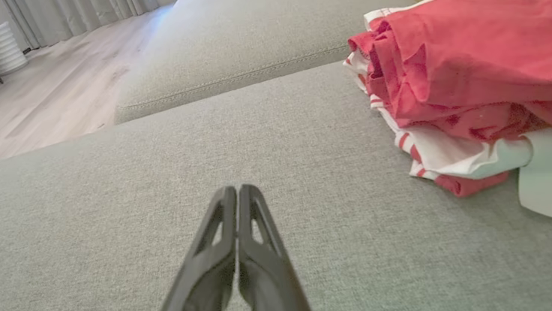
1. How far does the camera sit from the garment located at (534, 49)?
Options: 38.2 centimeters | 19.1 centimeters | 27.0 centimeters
19.1 centimeters
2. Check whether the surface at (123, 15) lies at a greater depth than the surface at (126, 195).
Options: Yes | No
Yes
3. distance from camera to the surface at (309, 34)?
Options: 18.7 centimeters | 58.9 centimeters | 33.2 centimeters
58.9 centimeters
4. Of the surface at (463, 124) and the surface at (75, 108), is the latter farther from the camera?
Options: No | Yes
Yes
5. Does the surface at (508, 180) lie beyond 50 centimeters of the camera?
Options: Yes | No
No
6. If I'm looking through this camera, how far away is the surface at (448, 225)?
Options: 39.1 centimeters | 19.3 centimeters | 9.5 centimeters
19.3 centimeters
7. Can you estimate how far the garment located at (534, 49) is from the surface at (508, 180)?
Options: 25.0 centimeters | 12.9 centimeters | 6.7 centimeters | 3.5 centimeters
6.7 centimeters
